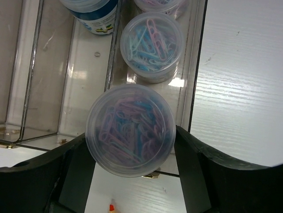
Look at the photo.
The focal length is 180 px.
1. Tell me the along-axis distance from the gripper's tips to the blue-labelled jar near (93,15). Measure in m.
The blue-labelled jar near (93,15) is 0.103 metres ahead.
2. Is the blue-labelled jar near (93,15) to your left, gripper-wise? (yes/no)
yes
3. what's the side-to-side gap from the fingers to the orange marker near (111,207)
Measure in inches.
About 1.3 inches left.
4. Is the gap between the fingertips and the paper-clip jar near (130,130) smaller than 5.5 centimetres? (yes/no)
yes
